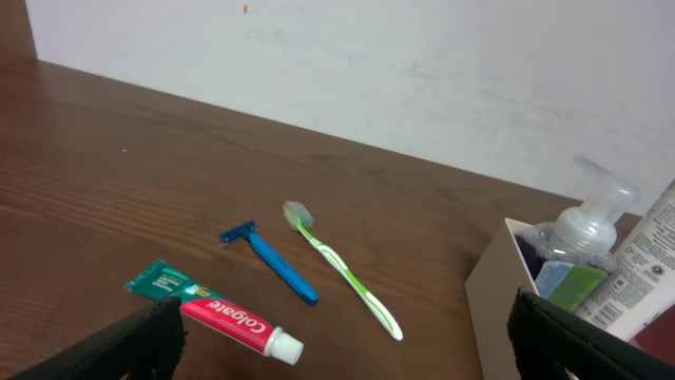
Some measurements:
To make the white tube seen at (x=631, y=299) bump the toothpaste tube seen at (x=160, y=283) by a sideways shove, should the shove go rightward or leftward, as the camera sees it? Return JSON.

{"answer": "leftward"}

Suppose the image is cut down the middle and the two halves trade places. Would the white tube seen at (x=631, y=299) then sit in the left-hand half? Return JSON.

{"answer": "yes"}

If you covered the half of the photo that does show the toothpaste tube seen at (x=160, y=283), which half would stay visible, left or right? Return JSON.

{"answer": "right"}

